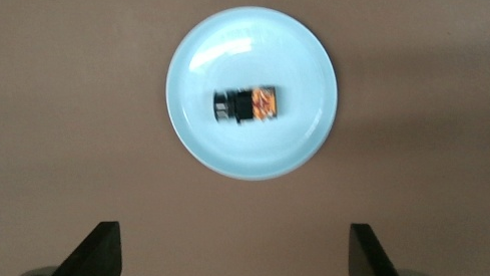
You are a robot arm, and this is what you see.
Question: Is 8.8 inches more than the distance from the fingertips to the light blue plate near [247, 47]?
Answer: no

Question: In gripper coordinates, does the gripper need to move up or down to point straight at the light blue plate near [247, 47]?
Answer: up

